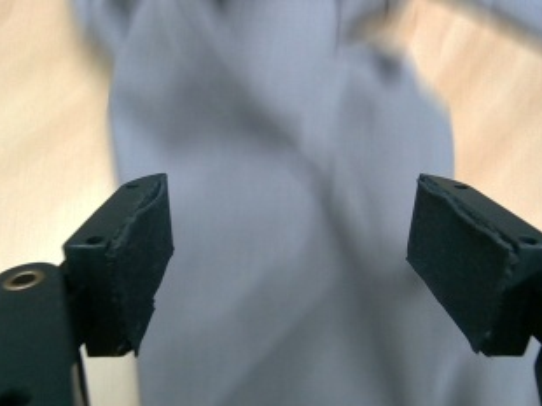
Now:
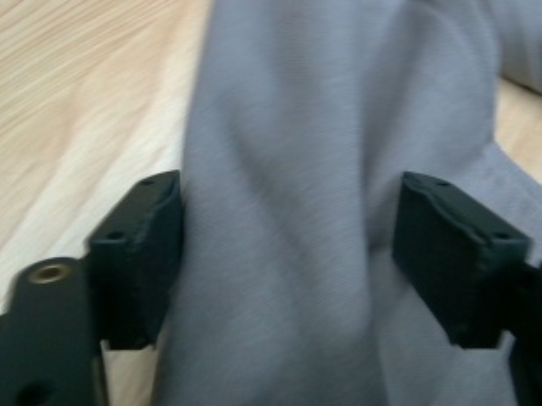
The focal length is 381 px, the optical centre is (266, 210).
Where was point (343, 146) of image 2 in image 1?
hidden
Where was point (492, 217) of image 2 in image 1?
on the gripper
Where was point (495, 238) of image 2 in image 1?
on the gripper
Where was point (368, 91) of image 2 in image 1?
hidden
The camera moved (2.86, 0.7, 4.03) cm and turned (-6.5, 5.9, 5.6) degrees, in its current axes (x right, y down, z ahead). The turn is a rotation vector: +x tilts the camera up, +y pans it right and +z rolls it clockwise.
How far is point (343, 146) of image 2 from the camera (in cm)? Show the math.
In image 1: hidden, so can't triangulate
Depth ≈ 10.5 cm
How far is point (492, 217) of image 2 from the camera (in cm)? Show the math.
In image 1: it moves with the camera, so can't triangulate
Depth ≈ 8.0 cm
